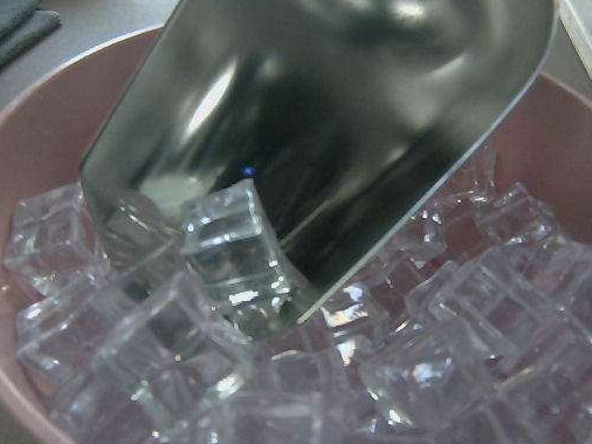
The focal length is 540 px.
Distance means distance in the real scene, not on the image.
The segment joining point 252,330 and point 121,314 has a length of 33 mm.
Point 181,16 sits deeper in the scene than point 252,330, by 20 mm.
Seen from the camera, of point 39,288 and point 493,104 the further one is point 39,288.
